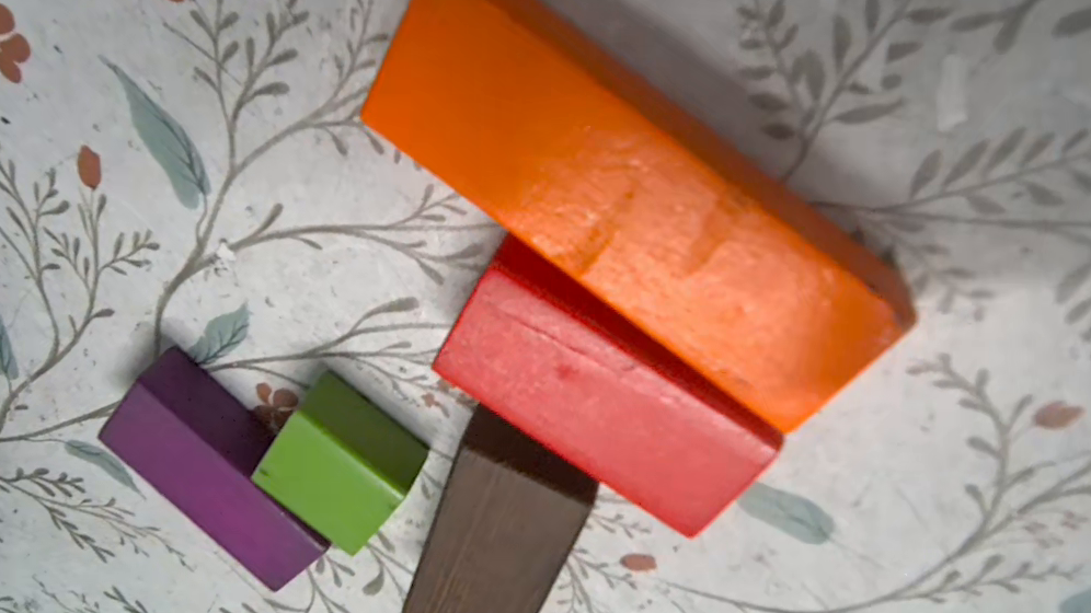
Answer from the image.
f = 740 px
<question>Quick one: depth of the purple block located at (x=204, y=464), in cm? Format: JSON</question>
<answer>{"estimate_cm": 17.7}</answer>
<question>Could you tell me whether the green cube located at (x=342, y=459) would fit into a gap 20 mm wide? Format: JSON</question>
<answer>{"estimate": false}</answer>
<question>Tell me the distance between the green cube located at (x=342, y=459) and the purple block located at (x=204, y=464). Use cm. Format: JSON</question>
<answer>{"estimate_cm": 4.0}</answer>
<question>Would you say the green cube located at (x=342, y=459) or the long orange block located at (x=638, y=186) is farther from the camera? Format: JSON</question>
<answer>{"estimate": "green cube"}</answer>
